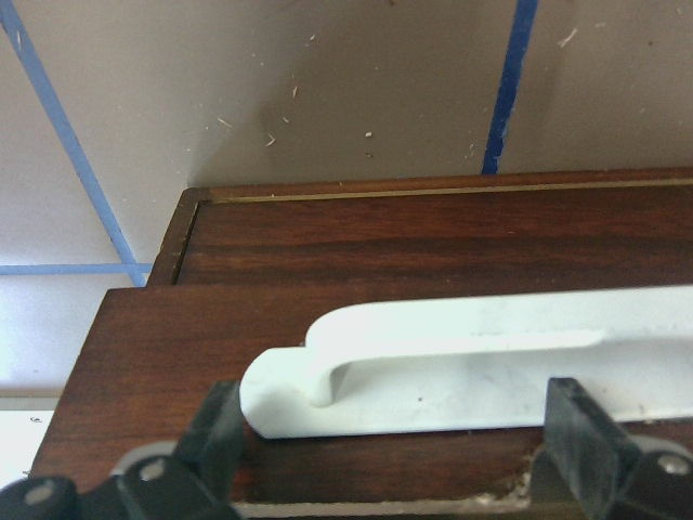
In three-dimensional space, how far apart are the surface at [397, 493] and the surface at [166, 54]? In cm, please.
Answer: 22 cm
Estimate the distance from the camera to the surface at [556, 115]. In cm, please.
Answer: 27 cm
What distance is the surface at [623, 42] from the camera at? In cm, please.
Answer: 24 cm
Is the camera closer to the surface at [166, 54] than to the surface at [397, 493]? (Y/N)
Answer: N
